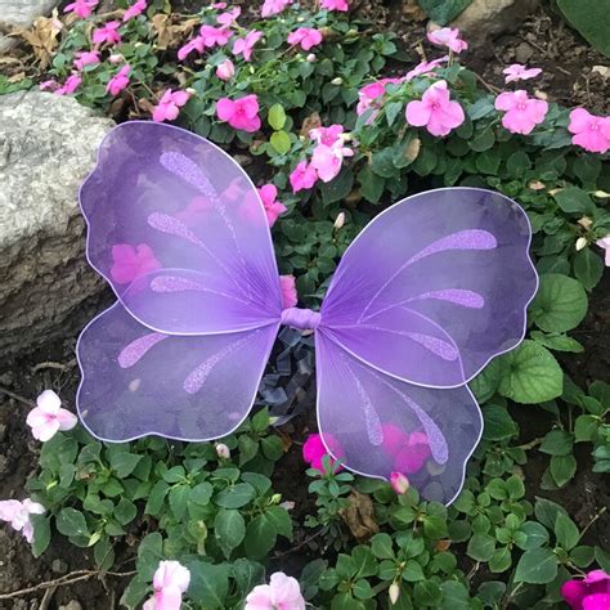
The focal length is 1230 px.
### I want to know how far the sheer purple fabric wing near [180, 232] is from the camera. Tell me briefly.
Depth: 103.3cm.

### Estimate the distance from the camera to the green leaf near [530, 375]. Tell me briefly.
I'd say 98.2cm.

### How much distance lies between the sheer purple fabric wing near [180, 232] and the pink impatiens flower near [435, 111], point to point? Tell me briefly.
Best guess: 23.5cm.

### Is distance camera to the butterfly-shaped wing set smaller than 70cm? True or false?
false

